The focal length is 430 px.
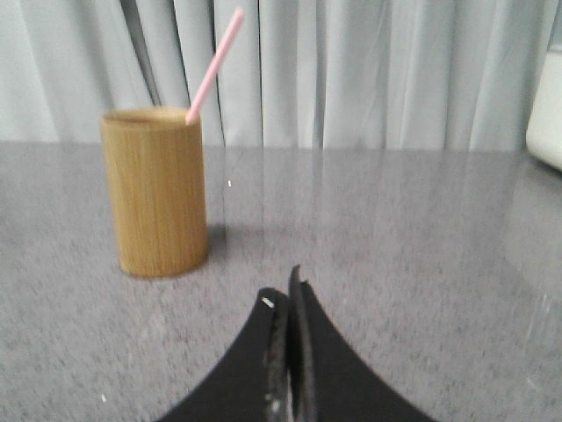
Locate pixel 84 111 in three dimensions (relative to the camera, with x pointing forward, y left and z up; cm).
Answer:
(79.2, 35.2, 16.3)

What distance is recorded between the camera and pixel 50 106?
2.601 ft

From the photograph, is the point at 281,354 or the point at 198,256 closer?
the point at 281,354

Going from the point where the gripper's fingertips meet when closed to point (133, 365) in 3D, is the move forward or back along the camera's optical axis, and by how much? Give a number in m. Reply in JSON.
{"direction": "forward", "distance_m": 0.165}

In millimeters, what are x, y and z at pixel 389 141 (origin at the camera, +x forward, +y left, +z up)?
(776, -199, 107)

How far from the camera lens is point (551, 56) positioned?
0.62 metres

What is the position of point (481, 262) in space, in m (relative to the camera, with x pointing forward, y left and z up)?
(0.405, -0.189, -0.057)

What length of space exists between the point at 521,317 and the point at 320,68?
0.53m

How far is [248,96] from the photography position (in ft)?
2.48

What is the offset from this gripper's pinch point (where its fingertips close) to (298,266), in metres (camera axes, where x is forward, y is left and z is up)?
(0.261, -0.014, -0.026)

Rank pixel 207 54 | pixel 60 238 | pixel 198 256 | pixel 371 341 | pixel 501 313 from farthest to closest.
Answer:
pixel 207 54 > pixel 60 238 > pixel 198 256 > pixel 501 313 > pixel 371 341

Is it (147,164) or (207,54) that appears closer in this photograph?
(147,164)

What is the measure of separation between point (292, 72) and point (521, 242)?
0.46m

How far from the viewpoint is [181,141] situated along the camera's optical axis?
0.35 metres

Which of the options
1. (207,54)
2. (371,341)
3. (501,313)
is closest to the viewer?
(371,341)

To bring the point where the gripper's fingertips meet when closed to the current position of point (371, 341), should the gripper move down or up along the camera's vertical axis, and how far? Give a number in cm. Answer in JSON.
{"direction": "down", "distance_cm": 6.6}

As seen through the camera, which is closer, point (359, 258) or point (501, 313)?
point (501, 313)

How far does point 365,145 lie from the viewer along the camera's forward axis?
0.78 m

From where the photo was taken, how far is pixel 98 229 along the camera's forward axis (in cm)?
47.1

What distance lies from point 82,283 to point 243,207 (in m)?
0.21

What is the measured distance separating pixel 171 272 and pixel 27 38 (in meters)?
0.60

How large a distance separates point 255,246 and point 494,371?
0.23 m

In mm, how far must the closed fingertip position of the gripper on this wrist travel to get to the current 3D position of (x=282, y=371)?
31

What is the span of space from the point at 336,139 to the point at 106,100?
0.42m

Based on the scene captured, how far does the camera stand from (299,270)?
0.38 meters

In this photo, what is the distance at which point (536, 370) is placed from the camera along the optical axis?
0.28 meters

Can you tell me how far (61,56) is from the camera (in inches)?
29.58
